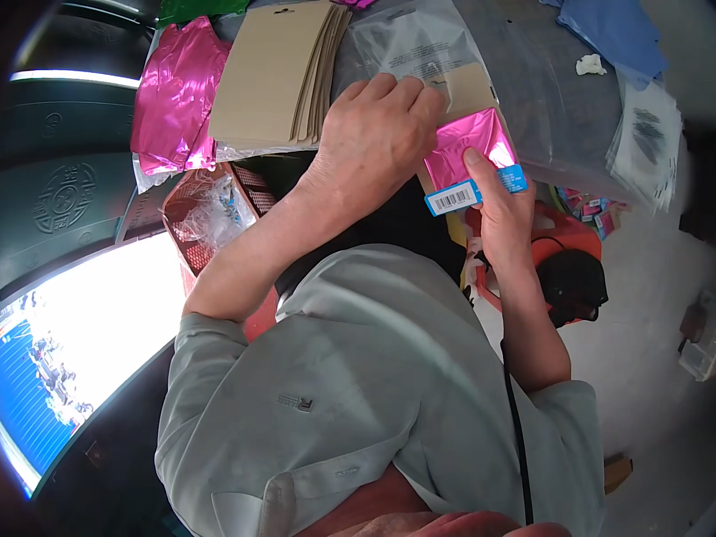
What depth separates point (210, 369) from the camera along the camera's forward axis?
0.247 meters

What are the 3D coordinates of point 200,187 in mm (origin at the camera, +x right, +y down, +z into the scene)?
(-636, -318, 937)

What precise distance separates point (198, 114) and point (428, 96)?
303 millimetres

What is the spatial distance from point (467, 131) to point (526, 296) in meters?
0.197

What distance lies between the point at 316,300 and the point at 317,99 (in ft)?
0.871

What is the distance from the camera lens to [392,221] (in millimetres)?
498

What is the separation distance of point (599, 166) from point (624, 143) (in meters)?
0.062

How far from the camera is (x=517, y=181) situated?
23.9cm

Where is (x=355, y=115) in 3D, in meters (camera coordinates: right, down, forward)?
(-0.005, -0.119, 0.190)

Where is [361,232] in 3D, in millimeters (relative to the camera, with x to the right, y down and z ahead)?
(5, -65, 502)

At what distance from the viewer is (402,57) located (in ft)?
0.740

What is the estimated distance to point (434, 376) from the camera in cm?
24.1

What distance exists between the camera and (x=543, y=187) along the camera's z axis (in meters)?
0.970

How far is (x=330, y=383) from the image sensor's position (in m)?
0.242

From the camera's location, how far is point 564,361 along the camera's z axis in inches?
11.72

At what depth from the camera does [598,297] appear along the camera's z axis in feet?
1.896
